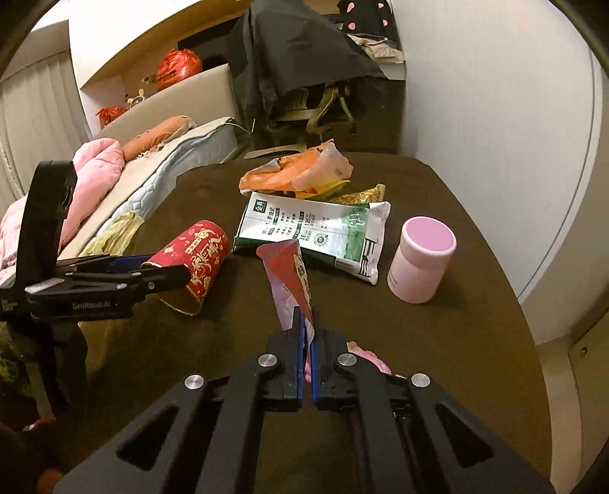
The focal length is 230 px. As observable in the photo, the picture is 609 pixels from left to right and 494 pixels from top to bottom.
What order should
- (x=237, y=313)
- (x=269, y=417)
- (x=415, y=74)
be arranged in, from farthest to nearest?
(x=415, y=74), (x=237, y=313), (x=269, y=417)

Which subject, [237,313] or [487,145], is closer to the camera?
[237,313]

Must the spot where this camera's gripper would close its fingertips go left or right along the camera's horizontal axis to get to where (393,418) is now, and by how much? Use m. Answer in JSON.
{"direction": "right", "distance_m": 0.023}

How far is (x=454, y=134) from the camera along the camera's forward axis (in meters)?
0.579

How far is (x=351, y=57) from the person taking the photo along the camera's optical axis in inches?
26.00

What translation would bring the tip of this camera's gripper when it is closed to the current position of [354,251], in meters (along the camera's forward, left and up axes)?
(0.083, -0.044, 0.040)

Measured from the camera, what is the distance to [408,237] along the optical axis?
0.174 m

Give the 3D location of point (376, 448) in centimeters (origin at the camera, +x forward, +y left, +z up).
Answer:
(4.0, -1.7, -4.6)

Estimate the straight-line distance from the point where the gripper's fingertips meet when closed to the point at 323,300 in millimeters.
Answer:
86

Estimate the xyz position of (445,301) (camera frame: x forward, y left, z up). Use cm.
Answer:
(19.9, -13.7, -4.5)

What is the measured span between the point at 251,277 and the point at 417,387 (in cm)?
19.9

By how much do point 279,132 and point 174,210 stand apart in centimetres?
95.6

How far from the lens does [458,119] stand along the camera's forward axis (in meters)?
0.522

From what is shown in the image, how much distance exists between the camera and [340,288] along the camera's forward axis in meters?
0.222

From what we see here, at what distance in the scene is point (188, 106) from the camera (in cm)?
105.2

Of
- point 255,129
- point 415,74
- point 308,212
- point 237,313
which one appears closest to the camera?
point 237,313

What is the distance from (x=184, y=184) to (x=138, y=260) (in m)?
0.289

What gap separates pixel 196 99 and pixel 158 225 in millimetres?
1160

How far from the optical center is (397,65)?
0.842m

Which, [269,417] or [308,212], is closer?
[269,417]

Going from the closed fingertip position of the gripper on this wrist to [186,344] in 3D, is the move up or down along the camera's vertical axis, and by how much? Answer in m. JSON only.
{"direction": "down", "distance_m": 0.044}

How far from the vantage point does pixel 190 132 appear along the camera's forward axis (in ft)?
3.285

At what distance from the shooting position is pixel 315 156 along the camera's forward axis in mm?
224

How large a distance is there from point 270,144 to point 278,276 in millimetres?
1656

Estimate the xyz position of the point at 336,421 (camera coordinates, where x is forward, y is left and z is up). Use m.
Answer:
(0.134, -0.022, -0.117)

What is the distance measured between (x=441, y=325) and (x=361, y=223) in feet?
0.401
